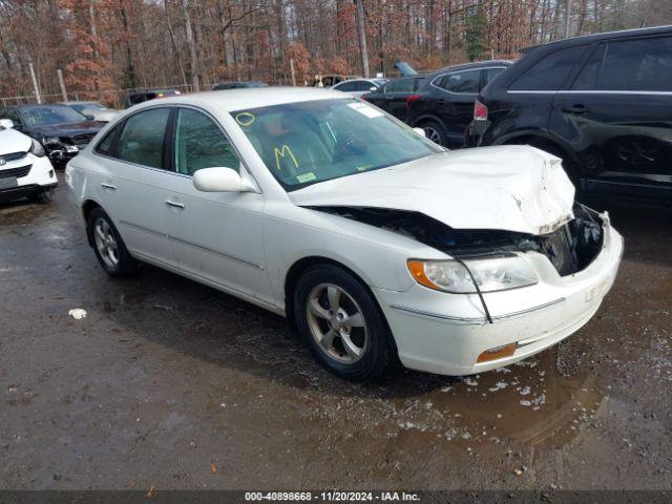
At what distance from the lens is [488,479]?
2.34m

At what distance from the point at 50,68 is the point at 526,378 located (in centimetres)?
3765

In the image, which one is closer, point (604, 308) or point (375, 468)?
point (375, 468)

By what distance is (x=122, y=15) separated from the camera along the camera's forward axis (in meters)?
36.9

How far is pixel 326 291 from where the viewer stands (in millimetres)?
3090

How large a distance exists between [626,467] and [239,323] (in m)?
2.51

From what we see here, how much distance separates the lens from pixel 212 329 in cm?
390

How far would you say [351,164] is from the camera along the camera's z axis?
3.54 meters

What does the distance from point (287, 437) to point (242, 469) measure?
0.28 m

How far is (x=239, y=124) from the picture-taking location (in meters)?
3.53

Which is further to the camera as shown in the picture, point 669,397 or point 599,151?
point 599,151

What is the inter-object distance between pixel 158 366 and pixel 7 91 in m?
36.5

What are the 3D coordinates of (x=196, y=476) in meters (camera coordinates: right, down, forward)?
(-0.62, 1.00, 2.48)

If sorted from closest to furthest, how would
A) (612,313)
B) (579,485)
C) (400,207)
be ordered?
(579,485)
(400,207)
(612,313)

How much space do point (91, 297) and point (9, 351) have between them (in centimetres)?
92

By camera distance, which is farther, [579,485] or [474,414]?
[474,414]

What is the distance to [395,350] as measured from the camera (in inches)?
111

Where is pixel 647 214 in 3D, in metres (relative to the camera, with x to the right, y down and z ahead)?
(3.20, -0.38, 5.74)

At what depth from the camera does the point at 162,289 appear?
15.5 ft

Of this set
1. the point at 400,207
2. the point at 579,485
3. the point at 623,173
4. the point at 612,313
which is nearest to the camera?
the point at 579,485

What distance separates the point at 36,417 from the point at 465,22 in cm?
4361

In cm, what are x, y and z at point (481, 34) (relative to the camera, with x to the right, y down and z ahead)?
(1027, -1539, 3947)

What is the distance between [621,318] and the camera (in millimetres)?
3658
